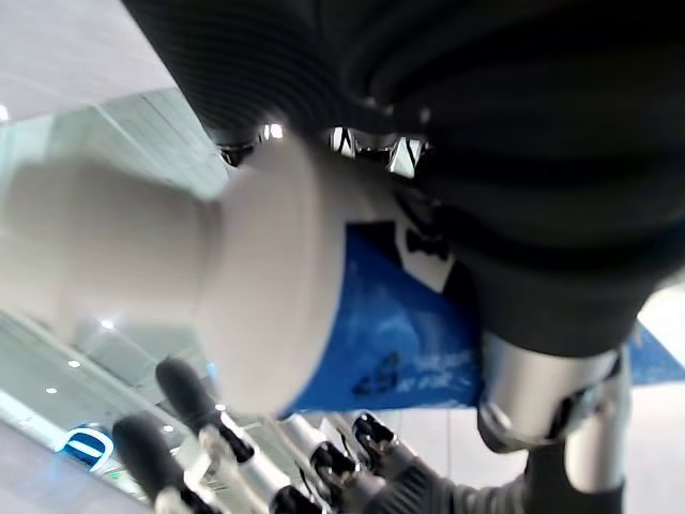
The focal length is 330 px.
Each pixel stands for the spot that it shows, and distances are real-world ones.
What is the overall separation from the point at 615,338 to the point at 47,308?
118mm

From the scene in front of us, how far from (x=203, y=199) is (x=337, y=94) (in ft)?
0.135

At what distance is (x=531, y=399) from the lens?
8.6 cm

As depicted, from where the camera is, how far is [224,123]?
8.6 centimetres

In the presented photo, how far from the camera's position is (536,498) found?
0.364ft

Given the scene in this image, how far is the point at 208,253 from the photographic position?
82 millimetres

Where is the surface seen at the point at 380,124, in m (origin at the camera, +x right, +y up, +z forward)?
(0.008, 0.039, 0.085)

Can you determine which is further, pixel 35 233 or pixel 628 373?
pixel 628 373

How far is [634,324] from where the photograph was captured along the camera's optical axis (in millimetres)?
74

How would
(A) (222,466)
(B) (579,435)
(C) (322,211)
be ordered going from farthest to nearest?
(A) (222,466) → (B) (579,435) → (C) (322,211)

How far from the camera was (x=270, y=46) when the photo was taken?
0.205ft

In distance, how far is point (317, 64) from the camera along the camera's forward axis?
0.066 m

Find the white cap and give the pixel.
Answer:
(138, 278)

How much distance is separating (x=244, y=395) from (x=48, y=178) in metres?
0.068

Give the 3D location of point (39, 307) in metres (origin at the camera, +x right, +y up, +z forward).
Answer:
(-0.061, -0.006, 0.066)

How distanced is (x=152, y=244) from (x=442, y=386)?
81 mm

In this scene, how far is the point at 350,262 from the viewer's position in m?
0.068

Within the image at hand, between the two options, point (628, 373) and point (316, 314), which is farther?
point (628, 373)
